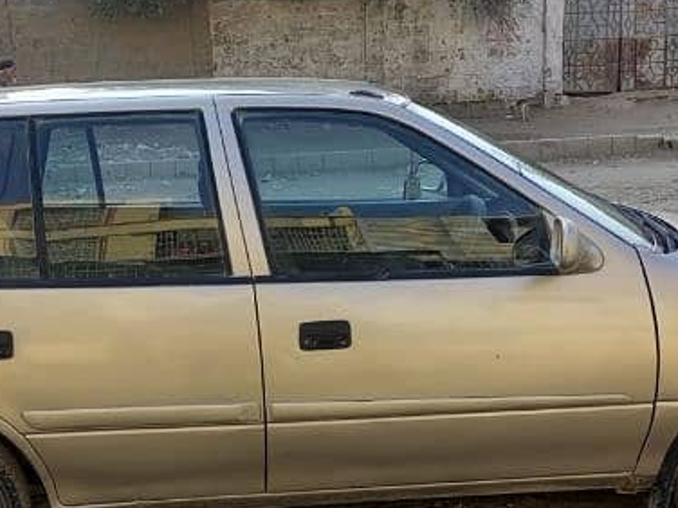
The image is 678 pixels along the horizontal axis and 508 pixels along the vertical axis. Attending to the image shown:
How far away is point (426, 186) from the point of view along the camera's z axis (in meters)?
3.69

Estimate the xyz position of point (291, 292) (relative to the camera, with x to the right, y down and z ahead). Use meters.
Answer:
(-0.15, 0.12, 3.28)

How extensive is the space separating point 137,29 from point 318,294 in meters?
14.4

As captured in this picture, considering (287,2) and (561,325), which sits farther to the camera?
(287,2)

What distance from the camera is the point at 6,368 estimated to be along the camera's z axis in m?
3.22

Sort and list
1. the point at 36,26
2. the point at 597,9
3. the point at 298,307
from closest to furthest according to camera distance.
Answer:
the point at 298,307 < the point at 36,26 < the point at 597,9

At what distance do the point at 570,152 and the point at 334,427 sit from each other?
11.9 m

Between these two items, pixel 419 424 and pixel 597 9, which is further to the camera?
pixel 597 9

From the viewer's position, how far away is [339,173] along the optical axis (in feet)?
12.4

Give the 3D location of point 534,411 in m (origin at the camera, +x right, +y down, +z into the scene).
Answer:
(0.62, 0.50, 3.40)

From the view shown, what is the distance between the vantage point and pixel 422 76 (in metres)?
17.5

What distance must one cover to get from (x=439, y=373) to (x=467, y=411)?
16 centimetres

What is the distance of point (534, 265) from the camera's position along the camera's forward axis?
3.39 m

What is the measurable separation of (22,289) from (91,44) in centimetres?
1431

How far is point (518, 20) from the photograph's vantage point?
17556mm

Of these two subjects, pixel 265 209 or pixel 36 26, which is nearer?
pixel 265 209

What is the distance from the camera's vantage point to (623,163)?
46.1 ft

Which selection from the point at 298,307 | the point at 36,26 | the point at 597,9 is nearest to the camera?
the point at 298,307

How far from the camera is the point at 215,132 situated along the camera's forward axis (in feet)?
11.2

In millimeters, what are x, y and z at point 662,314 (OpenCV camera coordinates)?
(1012, 191, 3386)

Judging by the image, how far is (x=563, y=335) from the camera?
336 cm

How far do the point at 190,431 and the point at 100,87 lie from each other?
4.16ft

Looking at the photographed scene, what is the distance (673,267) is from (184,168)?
159cm
